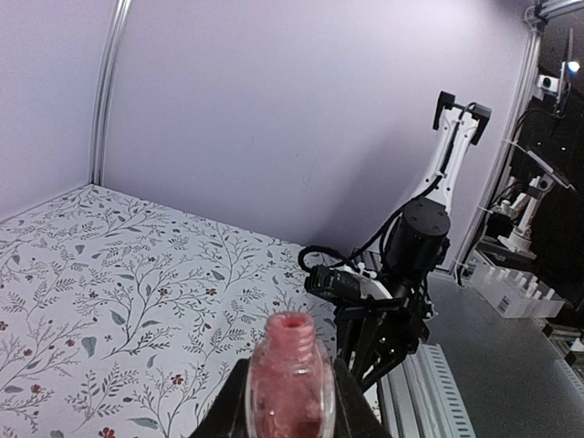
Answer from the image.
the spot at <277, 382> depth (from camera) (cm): 7.0
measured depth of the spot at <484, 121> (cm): 41.9
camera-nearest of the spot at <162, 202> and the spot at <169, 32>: spot at <169, 32>
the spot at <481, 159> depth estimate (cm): 66.1
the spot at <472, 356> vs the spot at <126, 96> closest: spot at <472, 356>
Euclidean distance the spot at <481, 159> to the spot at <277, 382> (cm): 78.1
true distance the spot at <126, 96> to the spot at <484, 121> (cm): 79.5
